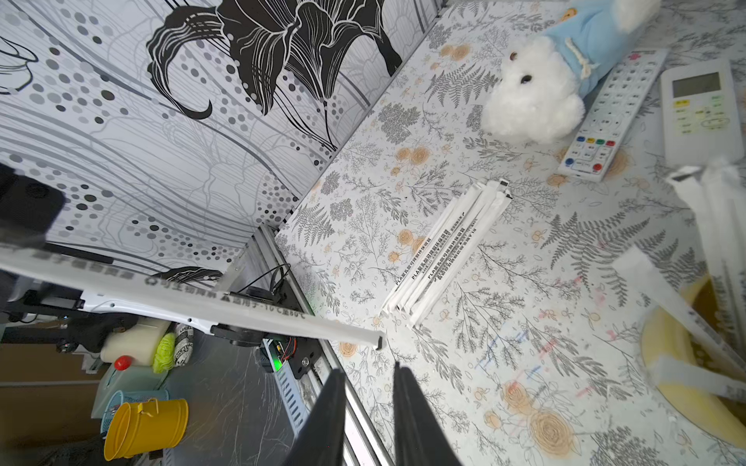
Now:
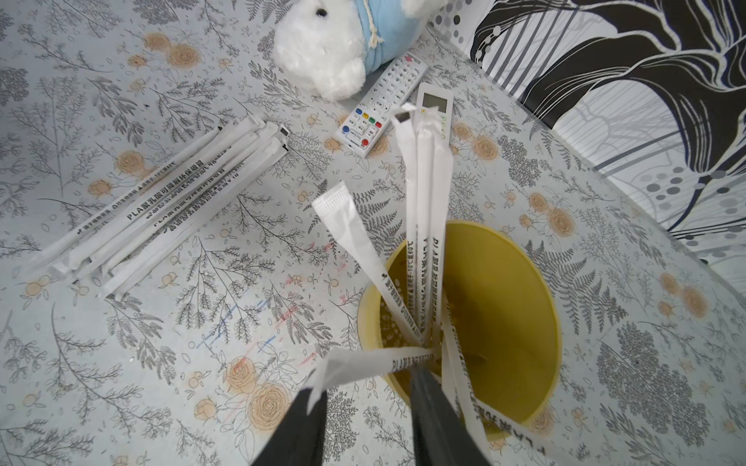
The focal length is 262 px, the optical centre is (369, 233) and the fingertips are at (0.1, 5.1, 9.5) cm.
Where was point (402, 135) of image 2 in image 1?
[684, 189]
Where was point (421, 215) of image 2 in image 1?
[728, 250]
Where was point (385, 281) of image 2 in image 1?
[693, 318]
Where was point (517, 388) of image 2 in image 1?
out of view
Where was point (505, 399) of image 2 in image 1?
out of view
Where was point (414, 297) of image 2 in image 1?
[737, 334]
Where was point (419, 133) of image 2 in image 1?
[706, 184]
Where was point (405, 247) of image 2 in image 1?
[710, 282]
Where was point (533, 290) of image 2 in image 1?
out of view
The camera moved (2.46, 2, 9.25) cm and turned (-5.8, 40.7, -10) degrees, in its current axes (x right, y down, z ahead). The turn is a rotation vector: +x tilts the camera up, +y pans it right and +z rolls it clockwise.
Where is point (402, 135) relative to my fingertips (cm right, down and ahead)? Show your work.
Match in image 1: (684, 189)
Lens distortion: small
Corrected for the turn = (684, 189) rotated by (5.8, -40.7, 10) degrees = (418, 205)
Shift in y = 205 - 135 = 70 px
Pixels from centre = 205 - 233 = -28 px
Depth = (focal length * move down - pixels from centre * move ahead) / shift = (262 * 2 - (-28) * 9.25) / 70 = (524 - (-259)) / 70 = 783 / 70 = 11.2 cm
Right of the camera ~ 1.4 cm
Down from the camera ~ -3.9 cm
From the fingertips = (right, down, depth) - fingertips = (1.4, -3.9, 11.2) - (0.1, 5.1, 9.5) = (1.3, -9.0, 1.7) cm
Would closing now pinch that exact spot? no
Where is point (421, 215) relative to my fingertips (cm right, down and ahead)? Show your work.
Match in image 1: (728, 250)
Lens distortion: small, but non-square pixels can throw off triangulation
Depth by eye ~ 13.5 cm
Right of the camera = (x - centre x) * depth / focal length = (421 - 369) * 13.5 / 262 = 2.7 cm
Down from the camera = (y - centre y) * depth / focal length = (215 - 233) * 13.5 / 262 = -0.9 cm
From the fingertips = (right, down, depth) - fingertips = (2.7, -0.9, 13.5) - (0.1, 5.1, 9.5) = (2.6, -6.0, 4.0) cm
Would closing now pinch that exact spot? no
